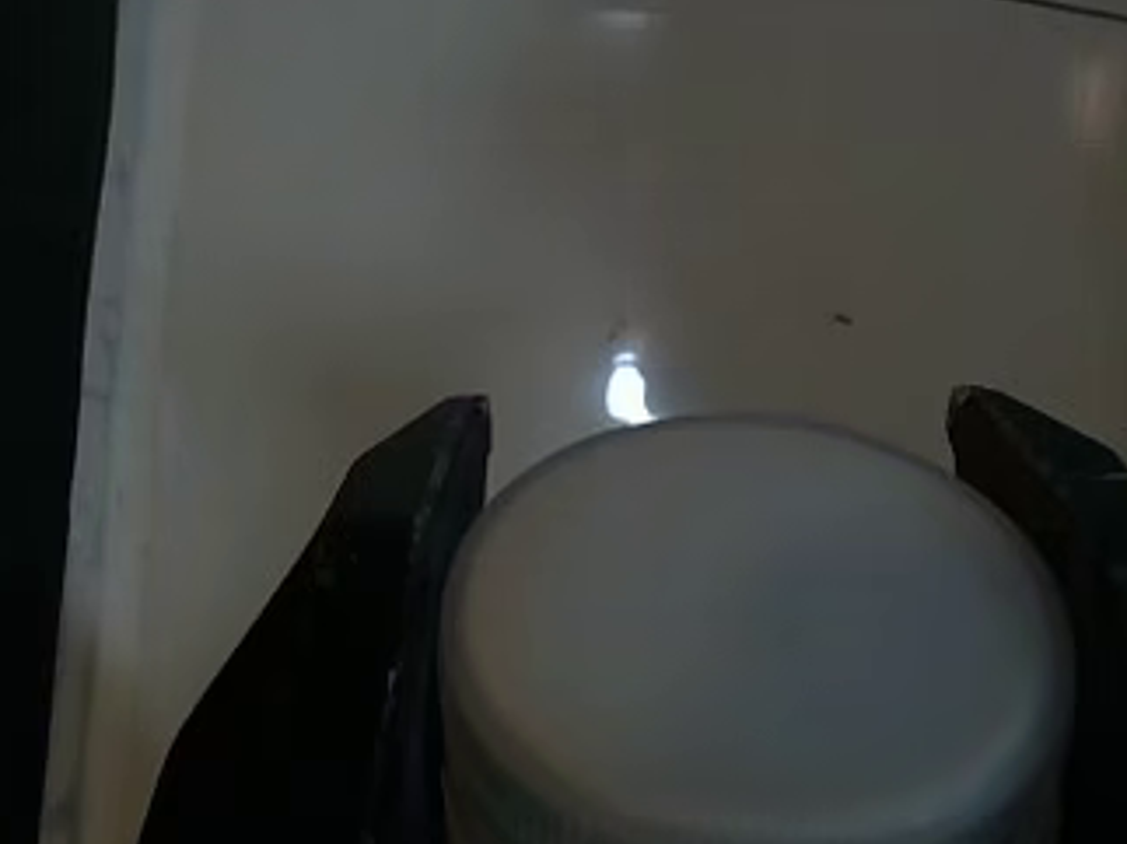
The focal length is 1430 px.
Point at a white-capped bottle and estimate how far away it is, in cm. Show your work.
Pixel: (754, 698)
Edge pixels: (449, 759), (1062, 759)
Span in the image = 1062 - 449 = 613 px
Real span ≈ 2.9 cm
Depth = focal length * real span / span in the image = 1430 * 2.9 / 613 = 6.8 cm
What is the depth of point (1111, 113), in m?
0.81
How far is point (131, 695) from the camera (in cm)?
63.1
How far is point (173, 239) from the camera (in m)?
0.64
